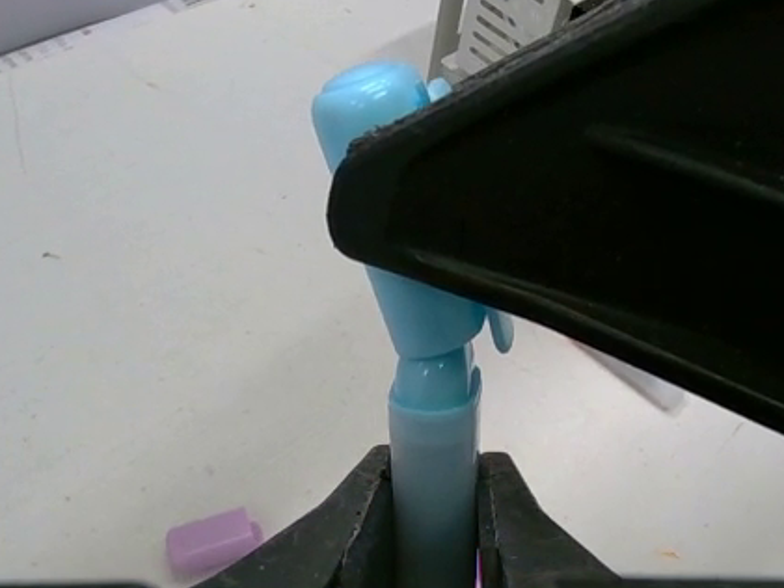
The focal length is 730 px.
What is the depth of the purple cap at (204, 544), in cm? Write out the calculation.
True size: about 4.5 cm
Edge pixels: (167, 556), (260, 528)
Apparent size = sqrt((260 - 167)^2 + (556 - 528)^2) = 97 px
Distance = focal length * true size / apparent size = 730 * 4.5 / 97 = 33.9 cm
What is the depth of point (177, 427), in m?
0.40
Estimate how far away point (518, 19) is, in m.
0.52
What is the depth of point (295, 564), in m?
0.09
